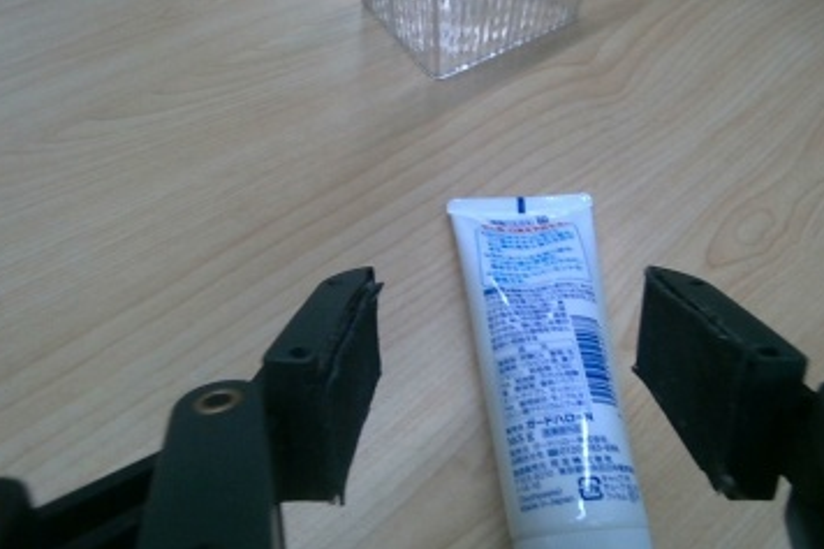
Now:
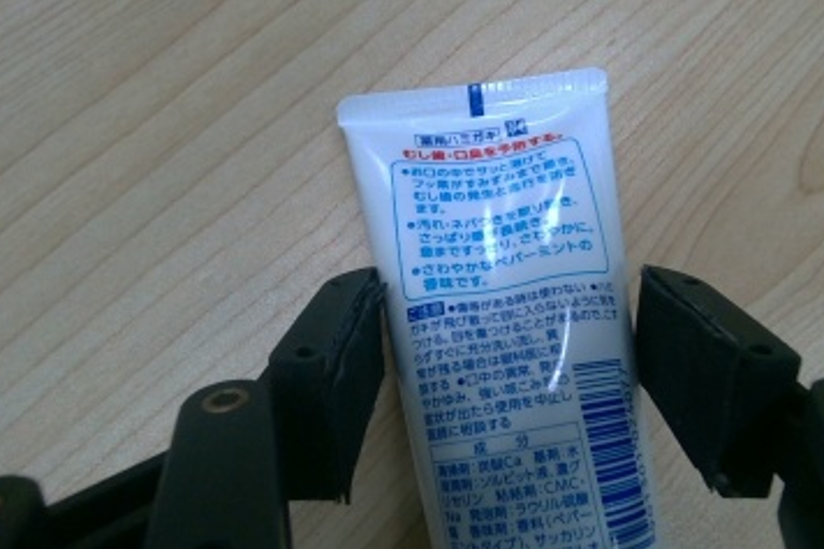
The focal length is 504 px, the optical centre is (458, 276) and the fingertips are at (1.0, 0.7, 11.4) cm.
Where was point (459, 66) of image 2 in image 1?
[512, 191]
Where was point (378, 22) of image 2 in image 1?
[469, 169]
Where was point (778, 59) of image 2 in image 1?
[690, 198]
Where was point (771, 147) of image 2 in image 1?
[689, 242]
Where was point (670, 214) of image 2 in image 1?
[630, 273]
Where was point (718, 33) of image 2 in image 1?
[654, 184]
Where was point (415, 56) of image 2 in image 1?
[488, 186]
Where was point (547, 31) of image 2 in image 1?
[560, 179]
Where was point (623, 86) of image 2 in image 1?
[601, 207]
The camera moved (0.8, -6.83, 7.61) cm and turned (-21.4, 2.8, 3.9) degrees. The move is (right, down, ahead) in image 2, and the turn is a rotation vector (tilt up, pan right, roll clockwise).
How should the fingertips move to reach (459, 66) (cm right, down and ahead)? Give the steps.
In image 1: (512, 191)
Lens distortion: small
Without the rotation = (512, 191) rotated by (21.4, -2.8, -3.9) degrees = (479, -29)
Disparity in y = -29 − 66 = -95 px
Pixels from centre = -29 − 276 = -305 px
Depth = (focal length × move down − pixels from centre × move ahead) ÷ disparity = (504 × (-6.83) − (-305) × 7.61) ÷ (-95) = (-3442.32 − (-2321.05)) ÷ (-95) = -1121.27 ÷ (-95) = 11.8 cm
Right of the camera = (x − centre x) × depth ÷ focal length = (459 − 458) × 11.8 ÷ 504 = 0.0 cm
Down from the camera = (y − centre y) × depth ÷ focal length = (66 − 276) × 11.8 ÷ 504 = -4.9 cm
Offset = (right, down, depth) − fingertips = (0.0, -4.9, 11.8) − (1.0, 0.7, 11.4) = (-1.0, -5.6, 0.4) cm
Between the fingers? no
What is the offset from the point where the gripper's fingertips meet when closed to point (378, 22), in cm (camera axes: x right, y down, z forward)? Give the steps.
In image 1: (469, 169)
Lens distortion: small
Without the rotation = (469, 169) rotated by (21.4, -2.8, -3.9) degrees = (428, -56)
Disparity in y = -56 − 22 = -78 px
Pixels from centre = -56 − 276 = -332 px
Depth = (focal length × move down − pixels from centre × move ahead) ÷ disparity = (504 × (-6.83) − (-332) × 7.61) ÷ (-78) = (-3442.32 − (-2526.52)) ÷ (-78) = -915.8 ÷ (-78) = 11.7 cm
Right of the camera = (x − centre x) × depth ÷ focal length = (378 − 458) × 11.7 ÷ 504 = -1.9 cm
Down from the camera = (y − centre y) × depth ÷ focal length = (22 − 276) × 11.7 ÷ 504 = -5.9 cm
Offset = (right, down, depth) − fingertips = (-1.9, -5.9, 11.7) − (1.0, 0.7, 11.4) = (-2.9, -6.6, 0.3) cm
Between the fingers? no
